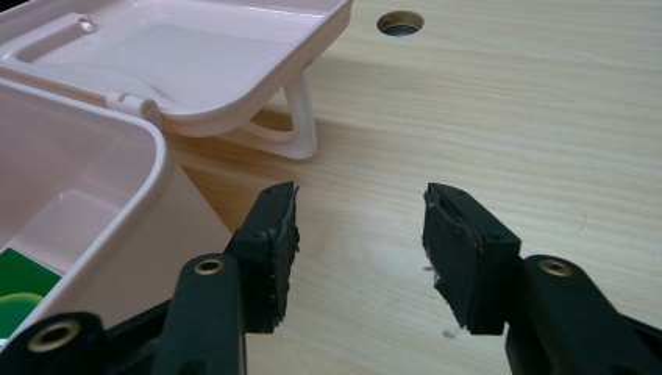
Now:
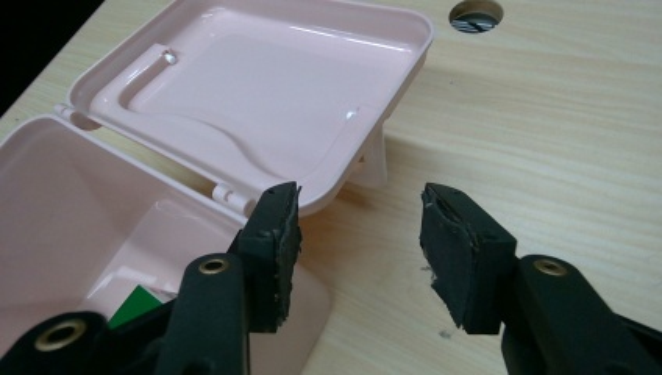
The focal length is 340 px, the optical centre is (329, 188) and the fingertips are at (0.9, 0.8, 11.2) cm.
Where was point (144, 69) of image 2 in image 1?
[54, 31]
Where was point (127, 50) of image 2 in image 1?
[35, 11]
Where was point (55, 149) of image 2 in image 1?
out of view
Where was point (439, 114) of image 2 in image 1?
[369, 99]
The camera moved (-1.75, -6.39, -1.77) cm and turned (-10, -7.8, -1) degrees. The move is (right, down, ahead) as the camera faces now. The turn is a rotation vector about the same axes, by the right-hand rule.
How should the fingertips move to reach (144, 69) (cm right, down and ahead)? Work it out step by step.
Match in image 1: (54, 31)
Lens distortion: small
With the camera's turn undone = (54, 31) rotated by (10, 7.8, 1) degrees = (105, -32)
Shift in y = -32 - 69 = -101 px
Pixels from centre = -32 - 188 = -220 px
Depth = (focal length * move down - pixels from centre * move ahead) / shift = (340 * (-6.39) - (-220) * (-1.77)) / (-101) = (-2172.6 - 389.4) / (-101) = -2562 / (-101) = 25.4 cm
Right of the camera = (x - centre x) * depth / focal length = (144 - 329) * 25.4 / 340 = -13.8 cm
Down from the camera = (y - centre y) * depth / focal length = (69 - 188) * 25.4 / 340 = -8.9 cm
From the fingertips = (right, down, depth) - fingertips = (-13.8, -8.9, 25.4) - (0.9, 0.8, 11.2) = (-14.7, -9.7, 14.2) cm
If I closed now, would that point be between the fingertips? no
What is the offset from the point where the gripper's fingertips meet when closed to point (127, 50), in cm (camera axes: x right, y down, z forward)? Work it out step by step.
Match in image 1: (35, 11)
Lens distortion: small
With the camera's turn undone = (35, 11) rotated by (10, 7.8, 1) degrees = (85, -53)
Shift in y = -53 - 50 = -103 px
Pixels from centre = -53 - 188 = -241 px
Depth = (focal length * move down - pixels from centre * move ahead) / shift = (340 * (-6.39) - (-241) * (-1.77)) / (-103) = (-2172.6 - 426.57) / (-103) = -2599.17 / (-103) = 25.2 cm
Right of the camera ≈ -15.2 cm
Down from the camera ≈ -10.3 cm
From the fingertips = (right, down, depth) - fingertips = (-15.2, -10.3, 25.2) - (0.9, 0.8, 11.2) = (-16.1, -11.1, 14.0) cm
If I closed now, would that point be between the fingertips? no
